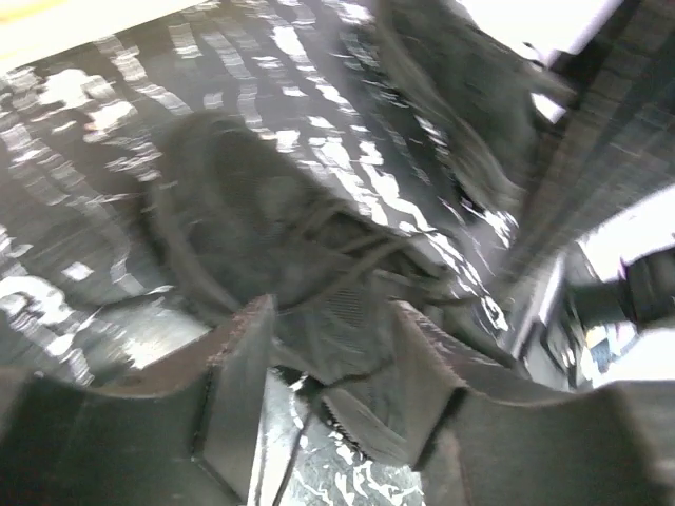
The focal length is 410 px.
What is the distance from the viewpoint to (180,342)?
0.800 ft

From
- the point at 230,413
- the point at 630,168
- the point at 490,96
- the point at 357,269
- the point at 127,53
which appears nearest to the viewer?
the point at 230,413

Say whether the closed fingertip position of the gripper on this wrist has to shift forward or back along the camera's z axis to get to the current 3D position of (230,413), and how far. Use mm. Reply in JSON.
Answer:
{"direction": "back", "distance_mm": 56}

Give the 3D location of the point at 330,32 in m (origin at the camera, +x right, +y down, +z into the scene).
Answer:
(-0.008, -0.223, 0.404)

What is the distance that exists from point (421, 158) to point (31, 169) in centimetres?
33.6

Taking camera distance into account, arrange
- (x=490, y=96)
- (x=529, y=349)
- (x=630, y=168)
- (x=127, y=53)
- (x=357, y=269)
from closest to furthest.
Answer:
(x=630, y=168) < (x=357, y=269) < (x=127, y=53) < (x=490, y=96) < (x=529, y=349)

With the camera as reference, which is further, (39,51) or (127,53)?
(127,53)

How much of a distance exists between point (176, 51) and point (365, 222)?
19.7 centimetres

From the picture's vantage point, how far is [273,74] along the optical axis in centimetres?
34.5

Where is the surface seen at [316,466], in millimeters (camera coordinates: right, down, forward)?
(-15, 140, 272)

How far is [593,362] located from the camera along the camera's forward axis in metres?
0.520

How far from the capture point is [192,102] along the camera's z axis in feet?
0.958

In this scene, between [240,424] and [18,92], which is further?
[18,92]

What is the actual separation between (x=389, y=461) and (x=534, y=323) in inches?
10.94

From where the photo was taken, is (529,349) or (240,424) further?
(529,349)

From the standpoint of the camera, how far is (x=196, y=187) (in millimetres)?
219

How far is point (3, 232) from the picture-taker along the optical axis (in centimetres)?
20.8

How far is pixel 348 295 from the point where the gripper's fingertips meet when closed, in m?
0.072

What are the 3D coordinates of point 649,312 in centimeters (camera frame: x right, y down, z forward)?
(32.8, 5.9, 43.0)

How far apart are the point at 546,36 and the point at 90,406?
2.474 feet

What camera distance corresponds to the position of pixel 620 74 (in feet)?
0.385

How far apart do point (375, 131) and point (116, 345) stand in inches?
11.56

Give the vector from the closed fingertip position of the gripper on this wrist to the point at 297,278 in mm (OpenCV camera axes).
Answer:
(-20, -7, 73)

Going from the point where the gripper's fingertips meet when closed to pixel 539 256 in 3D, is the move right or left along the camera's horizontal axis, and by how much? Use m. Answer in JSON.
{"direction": "right", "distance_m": 0.076}

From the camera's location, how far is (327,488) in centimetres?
27.2

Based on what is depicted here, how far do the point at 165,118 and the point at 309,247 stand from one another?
146 millimetres

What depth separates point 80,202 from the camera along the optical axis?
0.762ft
